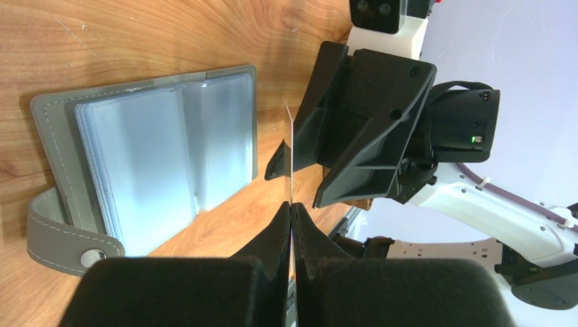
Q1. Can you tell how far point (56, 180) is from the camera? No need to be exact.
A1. 13 centimeters

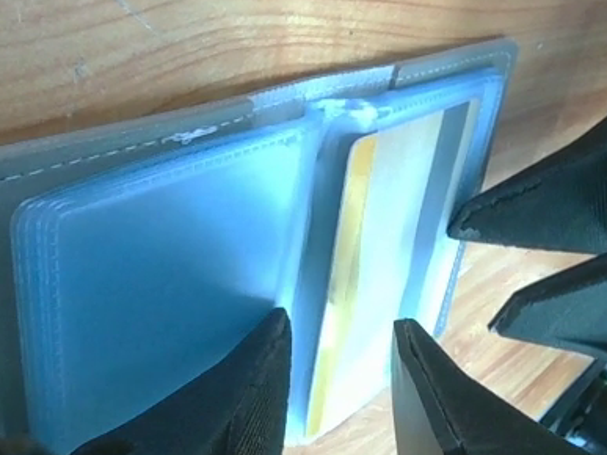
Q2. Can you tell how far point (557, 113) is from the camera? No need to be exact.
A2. 25 centimeters

